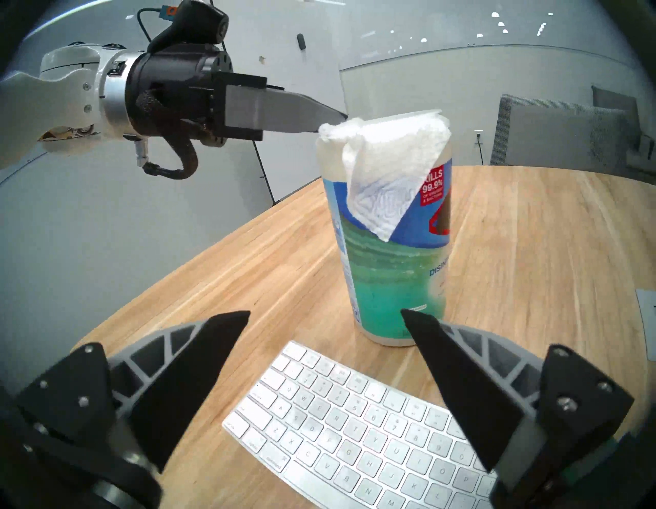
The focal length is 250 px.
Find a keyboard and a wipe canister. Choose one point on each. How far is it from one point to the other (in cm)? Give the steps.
Keyboard: pixel (349, 440), depth ~ 18.7 cm
Wipe canister: pixel (397, 274), depth ~ 20.3 cm
Offset across the image ~ 14.2 cm
Depth offset = 20.3 - 18.7 = 1.6 cm
Distance = sqrt(offset across the image**2 + depth offset**2) = sqrt(14.2**2 + 1.6**2) = 14.3 cm
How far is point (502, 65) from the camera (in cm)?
158.2
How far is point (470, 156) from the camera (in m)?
2.137
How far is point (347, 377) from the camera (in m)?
0.234
